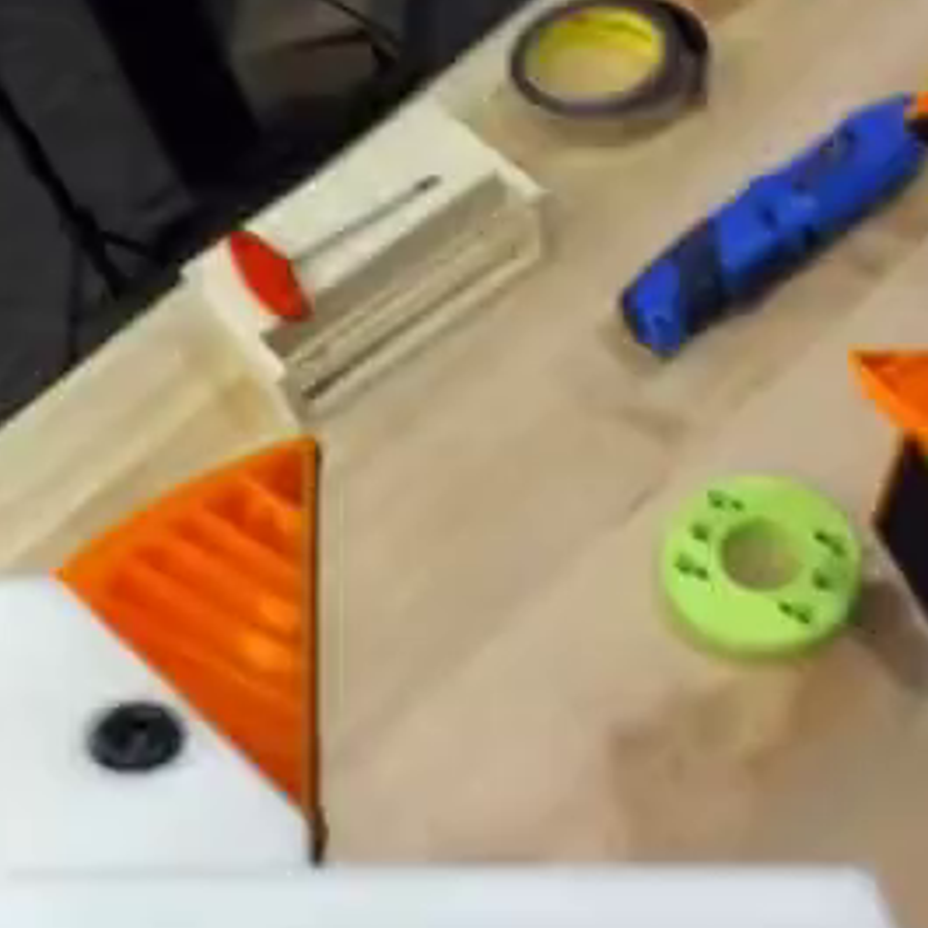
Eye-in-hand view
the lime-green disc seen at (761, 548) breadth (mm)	86
